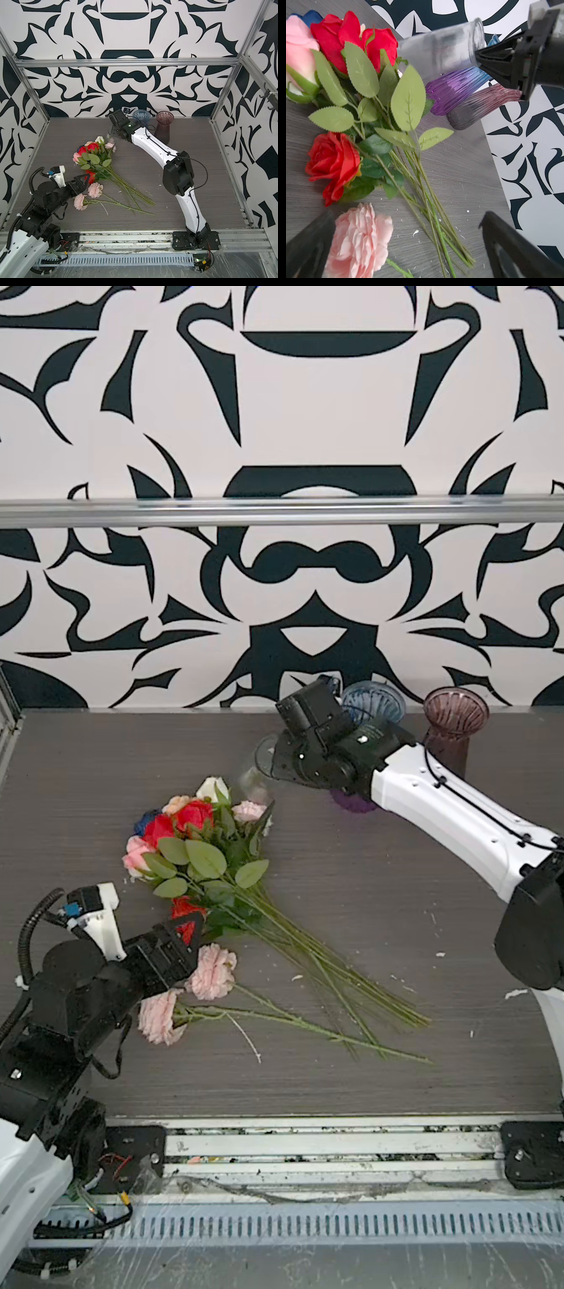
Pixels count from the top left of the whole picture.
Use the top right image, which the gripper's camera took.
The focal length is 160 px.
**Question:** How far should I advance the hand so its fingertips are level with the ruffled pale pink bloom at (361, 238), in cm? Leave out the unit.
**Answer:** 3.3

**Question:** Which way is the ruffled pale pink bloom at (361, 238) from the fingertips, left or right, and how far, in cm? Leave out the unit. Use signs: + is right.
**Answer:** -4.3

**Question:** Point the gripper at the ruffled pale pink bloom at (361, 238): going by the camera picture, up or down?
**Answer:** down

